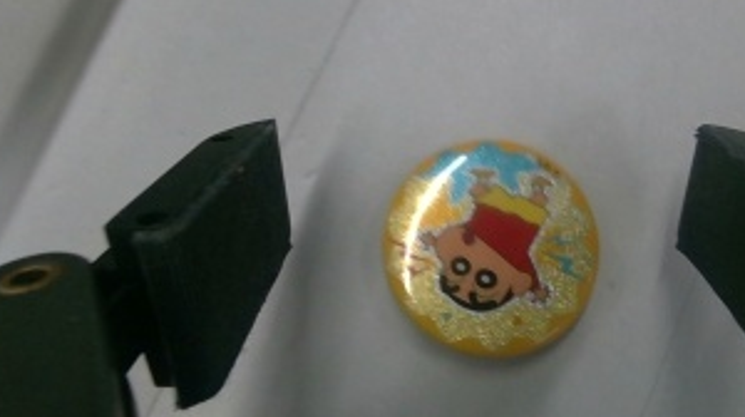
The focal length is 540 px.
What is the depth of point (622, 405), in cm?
11.1
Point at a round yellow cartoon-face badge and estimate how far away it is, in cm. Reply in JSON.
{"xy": [490, 237], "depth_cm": 10.8}
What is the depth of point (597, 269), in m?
0.109
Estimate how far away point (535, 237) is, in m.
0.108
